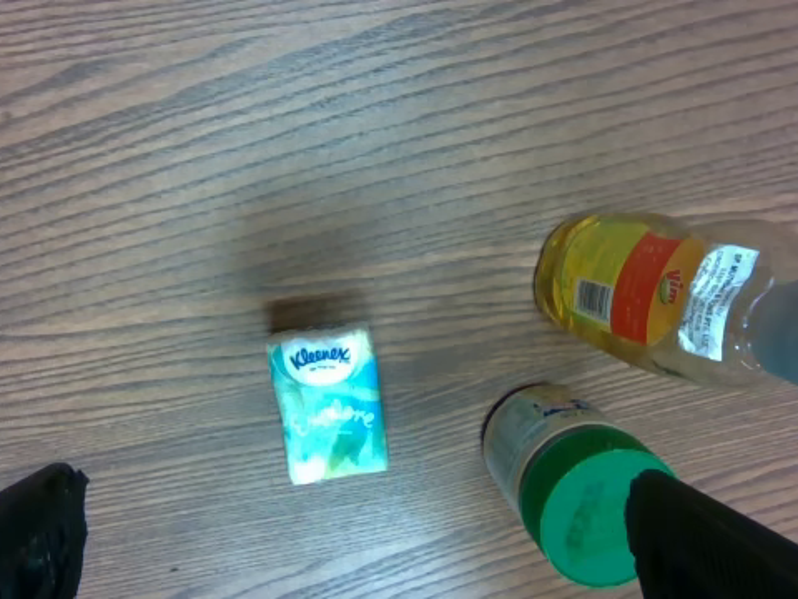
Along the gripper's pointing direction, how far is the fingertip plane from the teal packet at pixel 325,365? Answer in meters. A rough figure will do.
~0.15 meters
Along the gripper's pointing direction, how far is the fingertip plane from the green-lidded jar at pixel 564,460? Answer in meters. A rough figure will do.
~0.11 meters
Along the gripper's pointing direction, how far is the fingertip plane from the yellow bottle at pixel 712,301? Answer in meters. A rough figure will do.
~0.08 meters
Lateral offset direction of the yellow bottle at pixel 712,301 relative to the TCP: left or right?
right
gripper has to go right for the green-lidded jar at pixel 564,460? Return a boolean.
true
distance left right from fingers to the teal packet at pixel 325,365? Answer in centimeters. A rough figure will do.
2 centimeters left
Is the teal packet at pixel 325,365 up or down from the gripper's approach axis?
down
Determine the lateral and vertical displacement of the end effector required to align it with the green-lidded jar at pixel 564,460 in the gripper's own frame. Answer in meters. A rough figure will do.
0.08 meters right, 0.09 meters down
